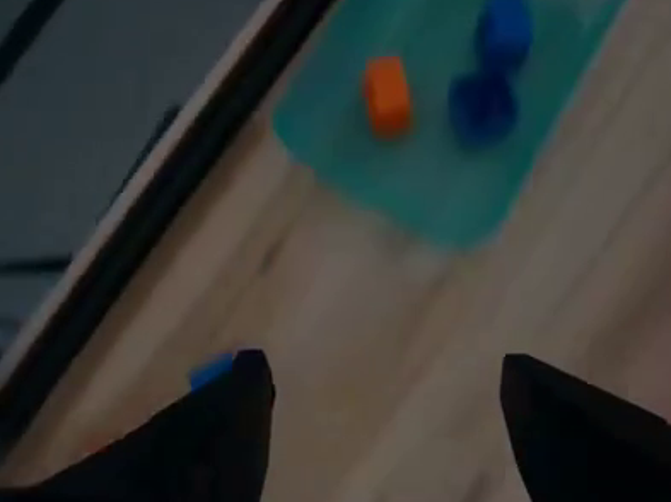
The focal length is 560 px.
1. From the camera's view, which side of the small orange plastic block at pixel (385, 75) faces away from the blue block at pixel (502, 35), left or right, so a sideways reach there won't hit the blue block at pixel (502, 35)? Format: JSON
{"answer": "left"}
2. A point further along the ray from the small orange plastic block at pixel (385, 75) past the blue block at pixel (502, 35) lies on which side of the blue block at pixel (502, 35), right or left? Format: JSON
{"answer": "right"}
